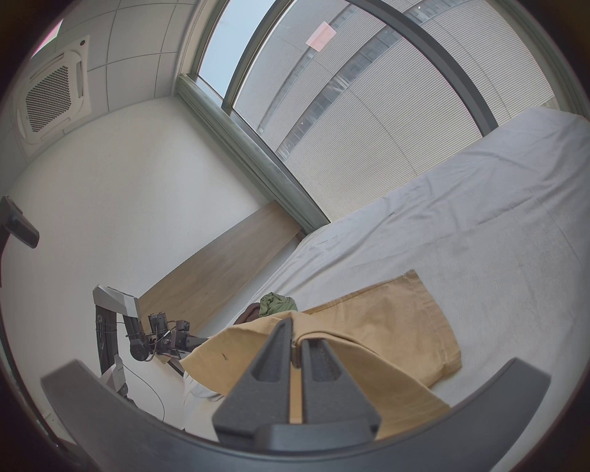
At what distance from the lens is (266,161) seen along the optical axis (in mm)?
1292

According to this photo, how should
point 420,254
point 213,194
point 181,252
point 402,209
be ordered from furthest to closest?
point 213,194 > point 181,252 > point 402,209 > point 420,254

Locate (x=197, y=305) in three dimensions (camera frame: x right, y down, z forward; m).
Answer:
(-0.608, 0.429, 0.858)

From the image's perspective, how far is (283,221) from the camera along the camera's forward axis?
1.47 m

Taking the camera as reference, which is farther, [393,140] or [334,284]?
[393,140]

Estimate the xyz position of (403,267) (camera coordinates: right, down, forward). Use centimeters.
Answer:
(26.7, 7.4, 34.0)

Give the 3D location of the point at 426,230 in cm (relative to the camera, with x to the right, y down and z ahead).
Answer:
(37.3, -1.8, 37.0)

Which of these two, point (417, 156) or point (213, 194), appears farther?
point (213, 194)

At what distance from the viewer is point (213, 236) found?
1.14 m

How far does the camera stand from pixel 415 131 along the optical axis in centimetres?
70.8

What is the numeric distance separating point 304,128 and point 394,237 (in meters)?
1.12

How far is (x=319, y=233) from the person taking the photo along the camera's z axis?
128.1cm

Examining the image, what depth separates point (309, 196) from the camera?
4.838ft

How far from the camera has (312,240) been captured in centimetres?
122.3

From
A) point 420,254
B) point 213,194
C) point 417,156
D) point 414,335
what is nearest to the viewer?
point 414,335

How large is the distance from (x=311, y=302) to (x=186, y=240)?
996 millimetres

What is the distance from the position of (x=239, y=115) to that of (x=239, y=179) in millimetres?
722

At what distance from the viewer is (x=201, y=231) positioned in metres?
1.10

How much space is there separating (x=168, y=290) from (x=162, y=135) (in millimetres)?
1458

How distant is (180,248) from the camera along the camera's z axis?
98.0 centimetres

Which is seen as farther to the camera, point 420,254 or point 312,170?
point 312,170

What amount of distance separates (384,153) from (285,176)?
0.80m

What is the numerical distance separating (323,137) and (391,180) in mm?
599
